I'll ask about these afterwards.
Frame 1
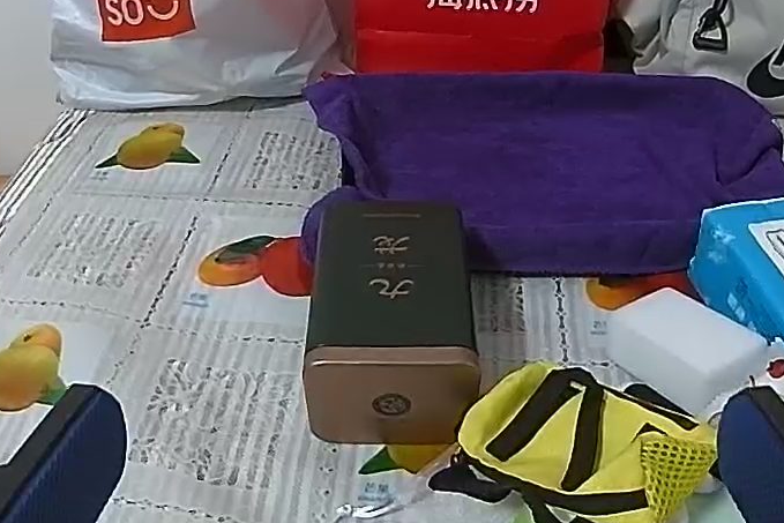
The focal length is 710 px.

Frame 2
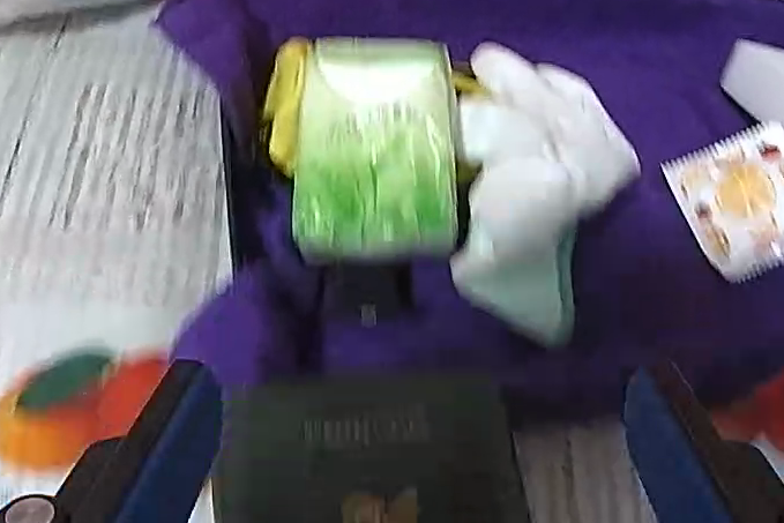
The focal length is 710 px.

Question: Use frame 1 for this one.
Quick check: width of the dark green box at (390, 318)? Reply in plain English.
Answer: The dark green box at (390, 318) is roughly 78 millimeters across.

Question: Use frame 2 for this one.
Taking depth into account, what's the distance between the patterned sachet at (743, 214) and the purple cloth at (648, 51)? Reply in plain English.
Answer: The 3D distance between the patterned sachet at (743, 214) and the purple cloth at (648, 51) comes to 119 millimeters.

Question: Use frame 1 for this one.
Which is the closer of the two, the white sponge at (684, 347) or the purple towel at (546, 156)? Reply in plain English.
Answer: Out of the white sponge at (684, 347) and the purple towel at (546, 156), closest to the camera is the white sponge.

